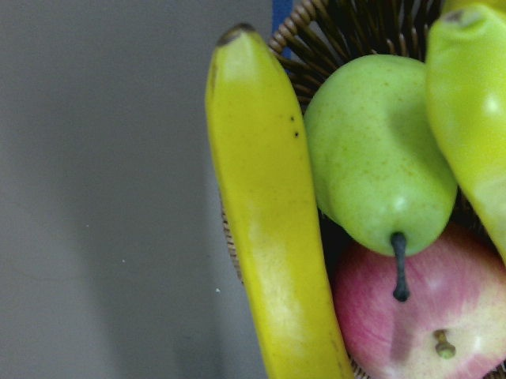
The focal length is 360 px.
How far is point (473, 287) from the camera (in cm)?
14.3
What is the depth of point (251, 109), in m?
0.118
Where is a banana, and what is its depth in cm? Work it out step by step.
Location: (269, 238)
Endpoints: (225, 216), (315, 198)
Apparent size = √((315 - 225)² + (216 - 198)²) = 92 px
Real size ≈ 3.5 cm
Depth = focal length × real size / apparent size = 360 × 3.5 / 92 = 13.7 cm
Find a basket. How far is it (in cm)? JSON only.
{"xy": [356, 32], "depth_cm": 16.1}
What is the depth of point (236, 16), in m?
0.183
